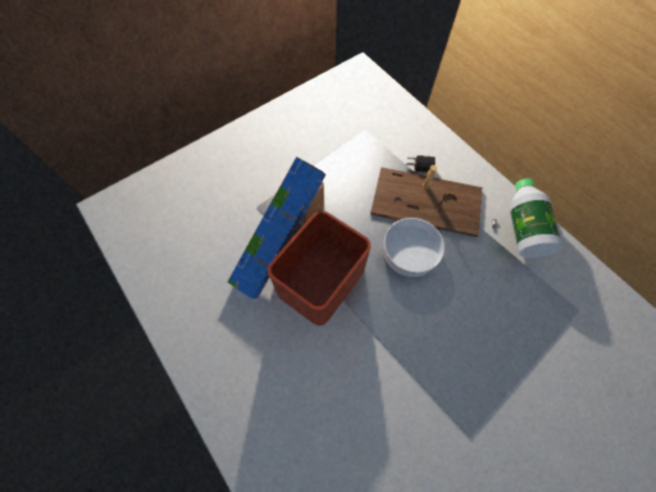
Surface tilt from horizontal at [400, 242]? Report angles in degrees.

0°

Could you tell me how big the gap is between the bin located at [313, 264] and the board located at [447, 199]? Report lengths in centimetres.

8.9 cm

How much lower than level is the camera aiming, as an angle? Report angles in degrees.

65°

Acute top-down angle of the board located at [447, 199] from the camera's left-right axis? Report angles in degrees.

14°

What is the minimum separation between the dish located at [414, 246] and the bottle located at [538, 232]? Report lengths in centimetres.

12.8 cm

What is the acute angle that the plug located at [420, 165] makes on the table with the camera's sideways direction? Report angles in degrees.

7°

